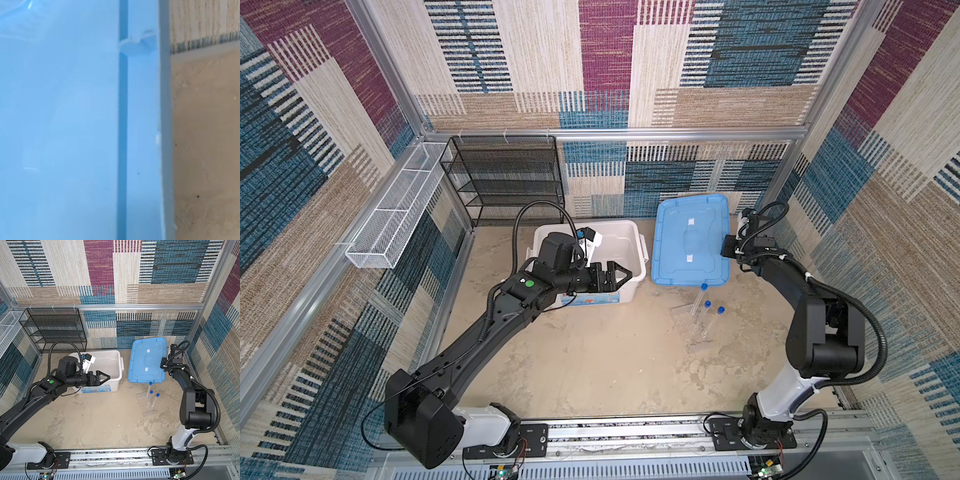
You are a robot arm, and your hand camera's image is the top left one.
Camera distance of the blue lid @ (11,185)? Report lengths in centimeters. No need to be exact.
15 centimeters
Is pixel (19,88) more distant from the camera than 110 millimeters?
yes
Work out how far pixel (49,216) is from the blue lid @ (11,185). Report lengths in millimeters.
30 millimeters
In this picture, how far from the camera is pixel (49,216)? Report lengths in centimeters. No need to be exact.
13 centimeters
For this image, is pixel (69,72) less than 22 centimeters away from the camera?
yes
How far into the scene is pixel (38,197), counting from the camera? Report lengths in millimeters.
136 millimeters
